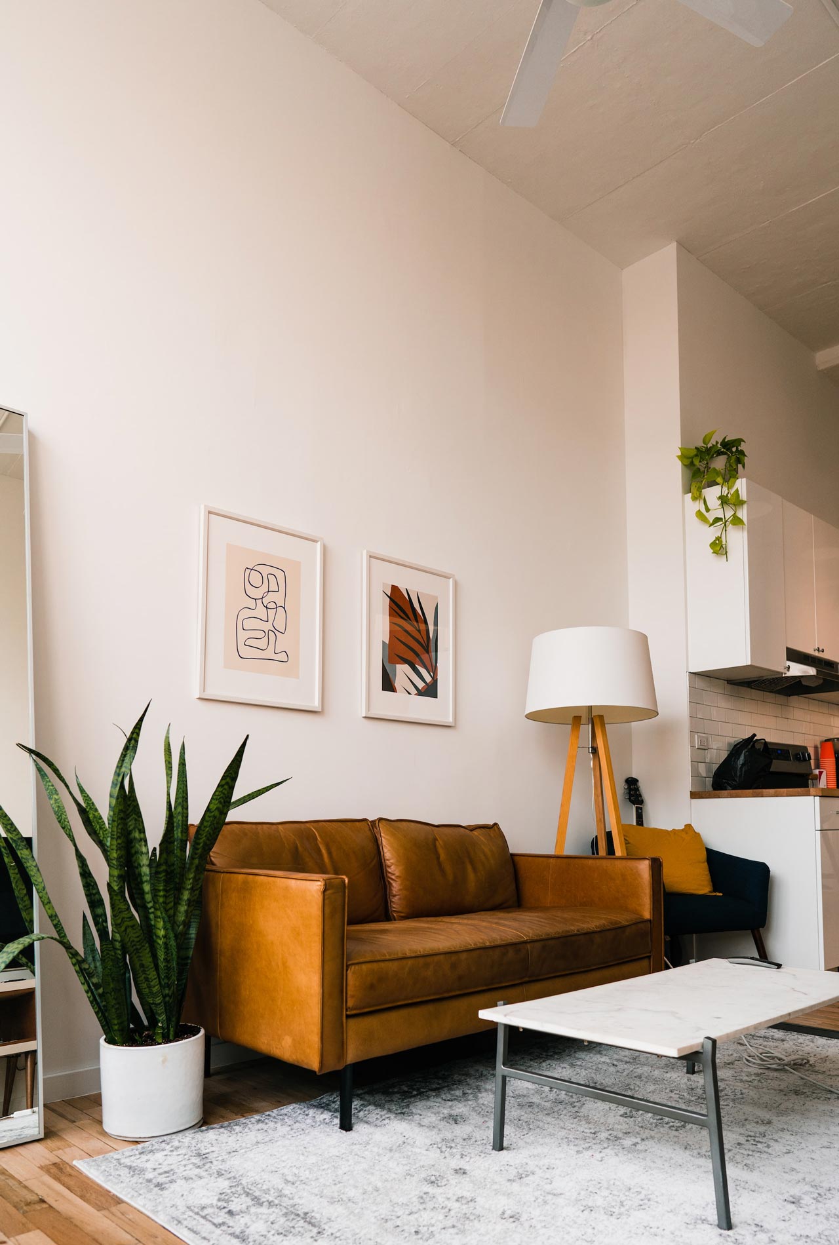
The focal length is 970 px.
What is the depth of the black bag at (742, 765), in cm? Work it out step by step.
Endpoints: (714, 771), (770, 770)
Actual size ≈ 27.5 cm
Size in the image = √((770 - 714)² + (771 - 770)²) = 56 px
Distance = focal length × actual size / size in the image = 970 × 27.5 / 56 = 476.3 cm
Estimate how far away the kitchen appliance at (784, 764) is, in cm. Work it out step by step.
Endpoints: (764, 776), (813, 776)
Actual size ≈ 25.6 cm
Size in the image = 813 - 764 = 49 px
Distance = focal length × actual size / size in the image = 970 × 25.6 / 49 = 506.8 cm
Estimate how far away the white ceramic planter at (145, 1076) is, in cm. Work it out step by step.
Endpoints: (201, 1028), (106, 1132)
Actual size ≈ 33.1 cm
Size in the image = √((201 - 106)² + (1132 - 1028)²) = 141 px
Distance = focal length × actual size / size in the image = 970 × 33.1 / 141 = 227.7 cm
